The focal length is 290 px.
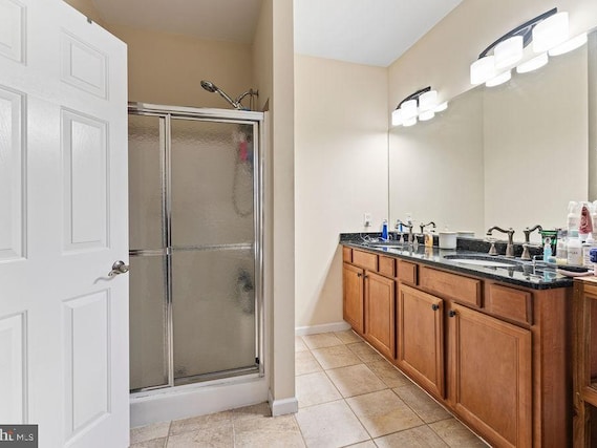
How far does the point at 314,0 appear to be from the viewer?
7.10ft

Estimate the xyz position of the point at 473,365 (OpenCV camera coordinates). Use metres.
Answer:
(0.88, 0.71, 1.44)

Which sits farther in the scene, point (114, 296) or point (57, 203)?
point (114, 296)

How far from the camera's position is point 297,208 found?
113 inches

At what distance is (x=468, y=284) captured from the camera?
145 centimetres

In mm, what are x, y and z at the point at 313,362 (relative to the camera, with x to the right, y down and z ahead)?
(120, 1119, 2339)

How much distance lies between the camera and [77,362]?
1.24 m

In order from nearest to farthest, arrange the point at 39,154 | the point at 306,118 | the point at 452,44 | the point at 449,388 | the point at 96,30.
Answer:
the point at 39,154 → the point at 96,30 → the point at 449,388 → the point at 452,44 → the point at 306,118

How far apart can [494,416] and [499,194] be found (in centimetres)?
137

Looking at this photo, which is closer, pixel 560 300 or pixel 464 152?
pixel 560 300

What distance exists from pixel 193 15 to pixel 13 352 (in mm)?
2277

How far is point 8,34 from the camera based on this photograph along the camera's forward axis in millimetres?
1012

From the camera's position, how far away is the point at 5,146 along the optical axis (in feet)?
3.31

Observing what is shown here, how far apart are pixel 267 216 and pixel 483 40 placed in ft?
6.54

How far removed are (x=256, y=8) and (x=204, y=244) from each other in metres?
1.70

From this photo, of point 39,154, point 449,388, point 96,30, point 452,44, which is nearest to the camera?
point 39,154

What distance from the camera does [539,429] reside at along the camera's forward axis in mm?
1134

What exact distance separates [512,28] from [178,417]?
3.16m

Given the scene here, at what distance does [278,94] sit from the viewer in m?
1.69

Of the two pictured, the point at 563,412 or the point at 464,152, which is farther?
the point at 464,152

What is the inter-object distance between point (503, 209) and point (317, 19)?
2044 millimetres

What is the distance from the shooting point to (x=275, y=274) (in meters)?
1.71

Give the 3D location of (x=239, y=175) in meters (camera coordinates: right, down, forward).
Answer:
(-0.36, -0.30, 1.81)
